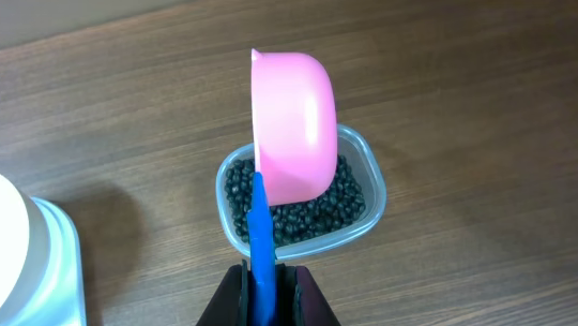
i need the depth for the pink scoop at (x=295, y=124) approx. 5.1 inches
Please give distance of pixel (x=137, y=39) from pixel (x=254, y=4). approx. 7.1 inches
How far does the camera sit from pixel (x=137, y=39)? approx. 19.4 inches
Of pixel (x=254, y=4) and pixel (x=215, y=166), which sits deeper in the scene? pixel (x=254, y=4)
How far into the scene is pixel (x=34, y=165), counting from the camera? approx. 16.7 inches
